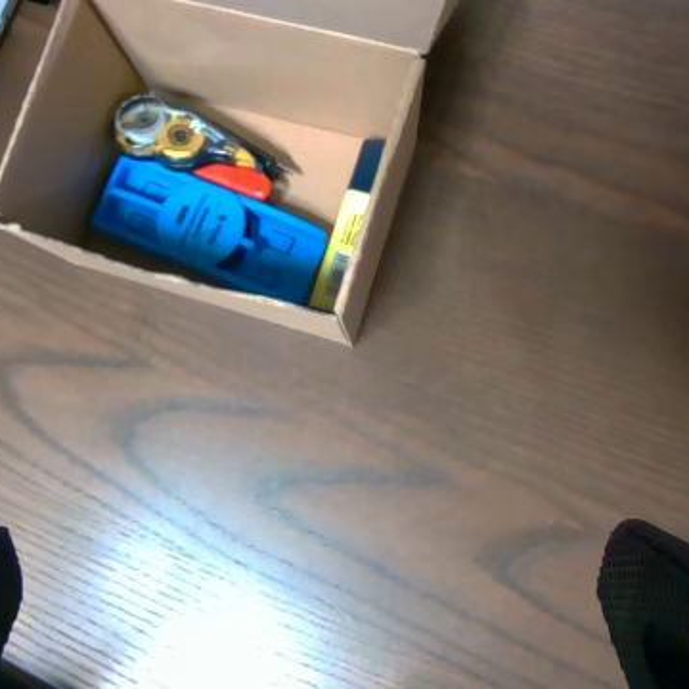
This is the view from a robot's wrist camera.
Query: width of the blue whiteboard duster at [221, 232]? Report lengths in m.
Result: 0.051
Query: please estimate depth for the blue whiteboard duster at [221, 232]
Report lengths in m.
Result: 0.370
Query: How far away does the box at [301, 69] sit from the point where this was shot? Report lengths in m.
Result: 0.341
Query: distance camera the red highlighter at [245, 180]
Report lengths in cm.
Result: 37.8
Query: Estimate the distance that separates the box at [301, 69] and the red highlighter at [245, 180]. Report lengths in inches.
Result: 2.8
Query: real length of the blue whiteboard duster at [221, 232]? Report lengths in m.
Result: 0.141
